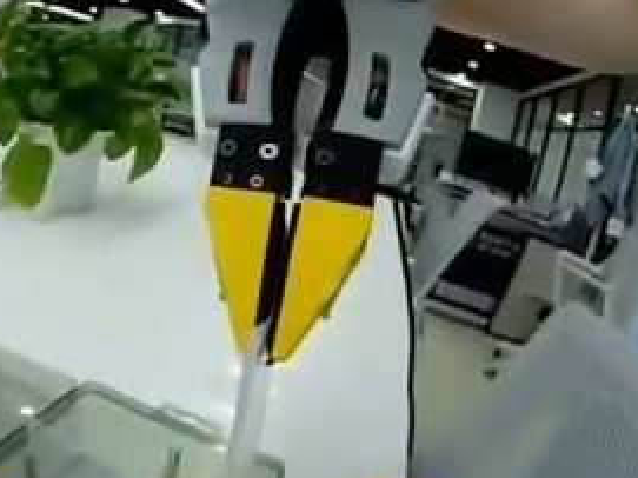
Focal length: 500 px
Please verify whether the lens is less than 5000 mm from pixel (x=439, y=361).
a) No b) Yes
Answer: b)
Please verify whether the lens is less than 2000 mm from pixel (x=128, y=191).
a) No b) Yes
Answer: b)
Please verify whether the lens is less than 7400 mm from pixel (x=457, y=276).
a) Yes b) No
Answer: a)
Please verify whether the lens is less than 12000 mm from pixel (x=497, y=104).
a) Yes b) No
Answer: a)
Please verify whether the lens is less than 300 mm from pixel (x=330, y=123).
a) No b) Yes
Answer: b)
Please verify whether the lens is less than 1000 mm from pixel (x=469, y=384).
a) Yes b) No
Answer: b)
